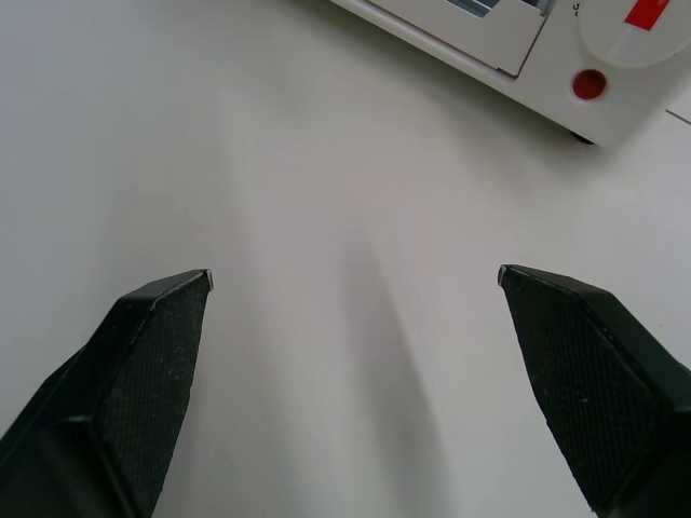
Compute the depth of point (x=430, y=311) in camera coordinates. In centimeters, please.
15.1 cm
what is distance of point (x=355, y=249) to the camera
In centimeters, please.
16.5 cm
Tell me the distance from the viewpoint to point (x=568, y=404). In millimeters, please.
73 mm
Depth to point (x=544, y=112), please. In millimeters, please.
183 mm
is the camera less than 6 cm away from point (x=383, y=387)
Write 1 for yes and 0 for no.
0
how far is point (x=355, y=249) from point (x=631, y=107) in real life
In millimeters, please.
121 mm
